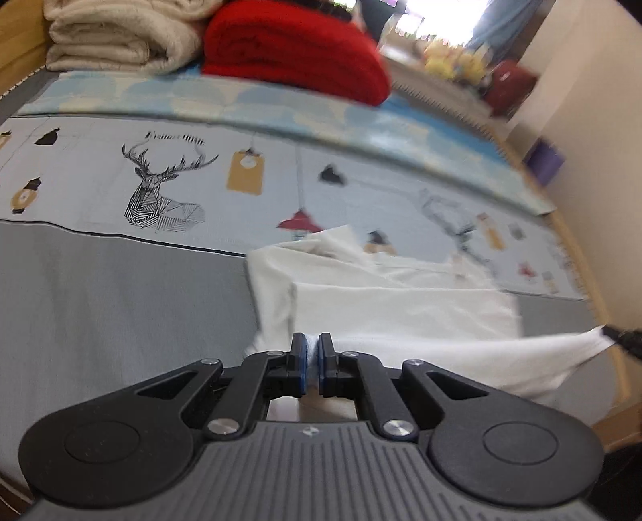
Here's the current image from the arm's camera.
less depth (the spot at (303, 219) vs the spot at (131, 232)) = The spot at (131, 232).
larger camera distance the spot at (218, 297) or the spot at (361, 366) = The spot at (218, 297).
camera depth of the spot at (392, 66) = 1.15 m.
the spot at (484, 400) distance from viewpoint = 0.06 m.
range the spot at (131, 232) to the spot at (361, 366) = 0.39 m.
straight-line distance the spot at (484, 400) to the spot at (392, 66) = 1.51 m.
